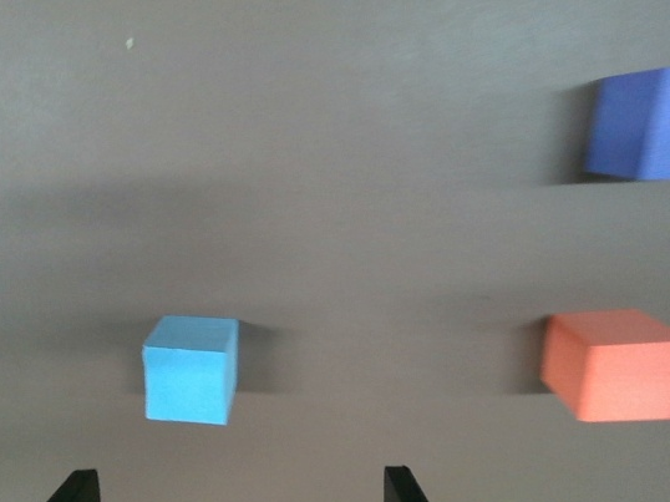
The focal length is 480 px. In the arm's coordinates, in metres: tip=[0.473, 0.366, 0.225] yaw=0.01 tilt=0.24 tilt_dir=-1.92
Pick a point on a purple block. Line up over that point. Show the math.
Purple block: at (629, 126)
Where the gripper would land: (282, 279)
Gap right in the picture ≈ 0.212 m
Gap up in the picture ≈ 0.111 m
Picture right, in the arm's axes = (cos(yaw), sin(yaw)) = (cos(0.01), sin(0.01)) = (1.000, 0.010)
Picture up, in the arm's axes = (-sin(yaw), cos(yaw)) = (-0.010, 1.000)
Move = gap right × picture right + gap up × picture up = 0.212 × (1.000, 0.010) + 0.111 × (-0.010, 1.000) = (0.211, 0.113) m
New position = tip + move = (0.473, 0.366) + (0.211, 0.113) = (0.684, 0.479) m
Distance to move = √(0.211² + 0.113²) = 0.239 m
Lined up before moving (within 0.02 m)? 0.239 ≥ 0.02, so no
